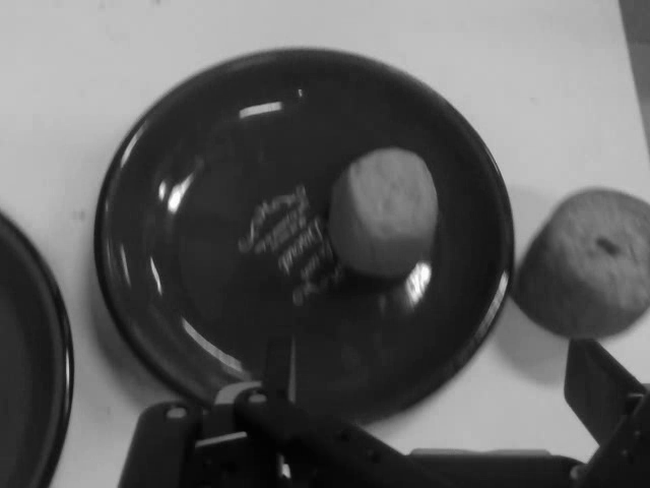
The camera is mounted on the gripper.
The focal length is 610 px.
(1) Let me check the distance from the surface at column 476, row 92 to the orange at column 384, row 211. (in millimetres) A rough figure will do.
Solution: 139 mm
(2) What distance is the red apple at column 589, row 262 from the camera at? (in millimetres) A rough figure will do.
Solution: 299 mm
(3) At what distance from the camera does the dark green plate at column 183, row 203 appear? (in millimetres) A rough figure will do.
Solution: 350 mm
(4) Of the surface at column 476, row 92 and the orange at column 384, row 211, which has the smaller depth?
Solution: the orange at column 384, row 211
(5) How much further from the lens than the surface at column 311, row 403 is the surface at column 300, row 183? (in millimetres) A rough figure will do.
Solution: 51 mm
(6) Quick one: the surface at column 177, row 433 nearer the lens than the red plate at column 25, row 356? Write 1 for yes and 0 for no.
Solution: 1
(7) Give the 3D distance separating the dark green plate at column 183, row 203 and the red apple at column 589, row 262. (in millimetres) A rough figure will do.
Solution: 217 mm
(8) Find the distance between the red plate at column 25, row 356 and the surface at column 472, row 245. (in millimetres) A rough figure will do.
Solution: 241 mm
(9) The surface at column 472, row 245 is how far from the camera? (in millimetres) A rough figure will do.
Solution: 346 mm
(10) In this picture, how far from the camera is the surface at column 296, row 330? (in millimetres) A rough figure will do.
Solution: 330 mm
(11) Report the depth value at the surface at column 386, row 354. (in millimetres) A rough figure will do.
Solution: 327 mm
